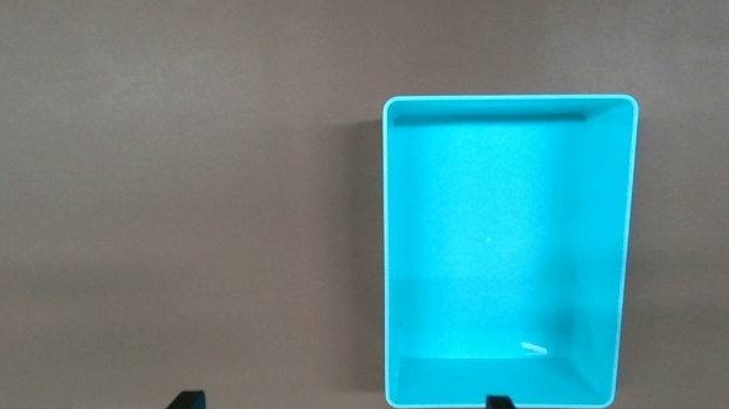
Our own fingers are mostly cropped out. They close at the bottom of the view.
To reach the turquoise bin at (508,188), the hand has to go right.
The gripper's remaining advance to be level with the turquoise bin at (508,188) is 15.6 inches.
